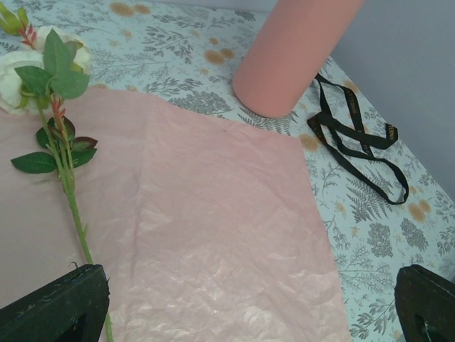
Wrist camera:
If a hand at the photo's centre retreats from the white flower at pixel x=4, y=81, does it go left or right?
A) left B) right
B

If the robot kept only the right half of the image, would the white flower at pixel x=4, y=81 still be visible?
A) yes B) no
B

